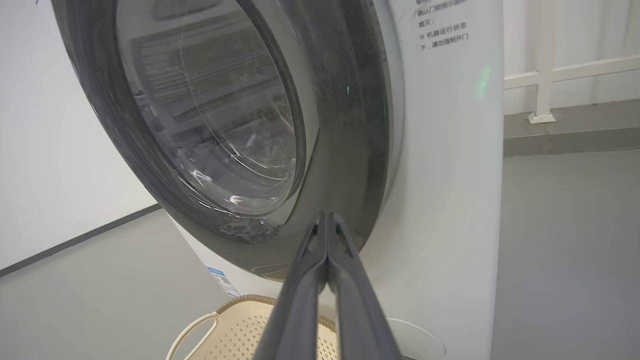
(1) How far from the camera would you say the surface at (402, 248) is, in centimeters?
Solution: 25.5 centimeters
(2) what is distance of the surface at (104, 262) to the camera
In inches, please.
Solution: 39.6 inches
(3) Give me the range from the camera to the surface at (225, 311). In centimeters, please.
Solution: 43.4 centimeters
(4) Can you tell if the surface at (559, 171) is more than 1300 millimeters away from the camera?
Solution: no
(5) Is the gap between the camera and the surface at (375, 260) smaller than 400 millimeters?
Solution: yes
